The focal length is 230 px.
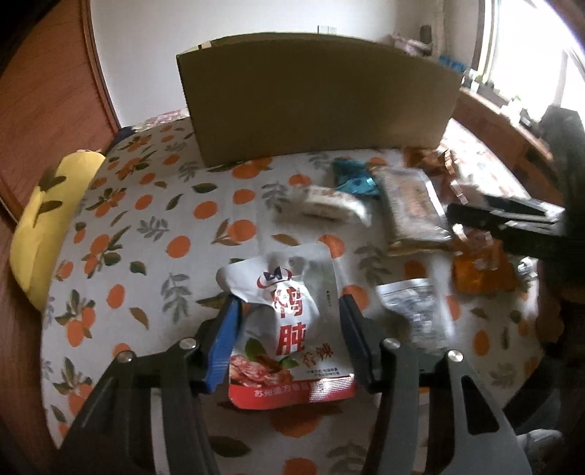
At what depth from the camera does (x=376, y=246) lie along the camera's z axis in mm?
157

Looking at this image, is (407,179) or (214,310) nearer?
(214,310)

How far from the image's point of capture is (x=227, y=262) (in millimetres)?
148

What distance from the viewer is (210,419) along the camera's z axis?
89 mm

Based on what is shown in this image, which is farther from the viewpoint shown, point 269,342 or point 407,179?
point 407,179

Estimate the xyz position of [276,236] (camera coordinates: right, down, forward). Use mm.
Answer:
(-10, -4, 161)

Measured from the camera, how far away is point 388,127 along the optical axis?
8.25 inches

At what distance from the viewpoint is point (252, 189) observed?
191 mm

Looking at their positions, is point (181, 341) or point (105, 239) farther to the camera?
point (105, 239)

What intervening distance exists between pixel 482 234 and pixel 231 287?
0.199 meters

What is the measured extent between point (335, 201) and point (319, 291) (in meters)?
0.074

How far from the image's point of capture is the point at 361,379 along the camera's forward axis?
0.071 metres

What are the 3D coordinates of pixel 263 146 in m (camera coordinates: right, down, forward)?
(-0.027, -0.095, 0.206)

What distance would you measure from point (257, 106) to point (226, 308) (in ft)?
0.536

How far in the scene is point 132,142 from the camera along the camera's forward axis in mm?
272

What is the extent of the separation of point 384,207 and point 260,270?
0.107 metres

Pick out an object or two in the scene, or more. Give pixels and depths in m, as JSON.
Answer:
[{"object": "silver-and-red snack pouch", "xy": [289, 322], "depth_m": 0.106}, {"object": "orange-print bed", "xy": [154, 234], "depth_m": 0.162}]

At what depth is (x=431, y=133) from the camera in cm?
22.2
